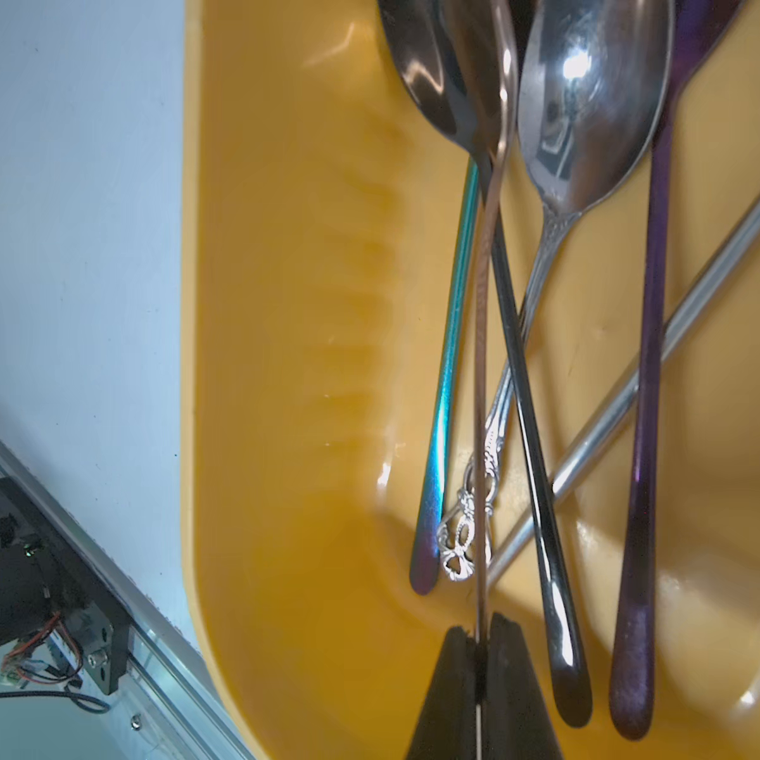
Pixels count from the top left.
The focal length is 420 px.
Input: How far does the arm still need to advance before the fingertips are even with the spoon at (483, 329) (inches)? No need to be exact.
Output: 2 inches.
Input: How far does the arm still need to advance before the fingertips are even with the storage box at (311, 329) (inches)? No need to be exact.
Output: 2 inches.
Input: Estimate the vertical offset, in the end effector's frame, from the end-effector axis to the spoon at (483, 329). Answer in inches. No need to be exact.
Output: Up by 2 inches.
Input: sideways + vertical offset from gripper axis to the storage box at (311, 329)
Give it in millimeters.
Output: Left by 43 millimeters, up by 49 millimeters.
